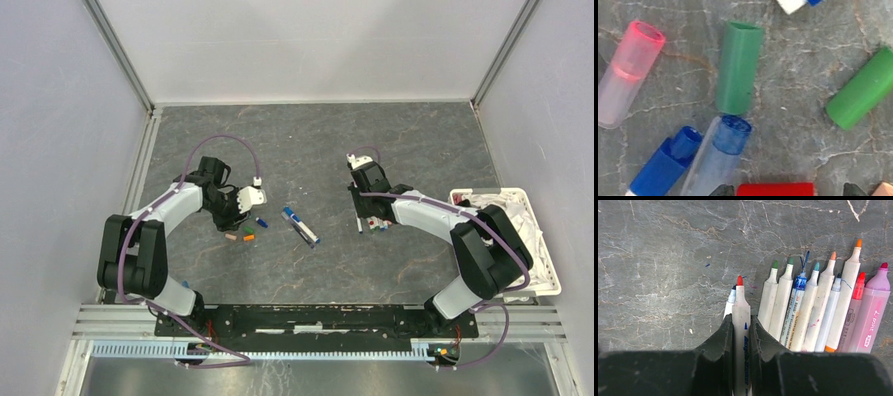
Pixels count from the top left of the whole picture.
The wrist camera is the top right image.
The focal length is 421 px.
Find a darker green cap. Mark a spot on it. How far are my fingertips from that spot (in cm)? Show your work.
Where the fingertips would meet: at (788, 193), depth ≈ 14.9 cm
Darker green cap: at (738, 67), depth ≈ 13.9 cm
Forward = object depth − fingertip depth = 13.9 − 14.9 = -1.0 cm
Right of the fingertips ≈ -1.6 cm
Down from the fingertips ≈ -4.3 cm
Distance = √(forward² + right² + down²) = √((-1.0)² + (-1.6)² + (-4.3)²) = 4.7 cm
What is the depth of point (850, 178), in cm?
16.6
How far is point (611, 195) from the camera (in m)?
0.17
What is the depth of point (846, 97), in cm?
14.4
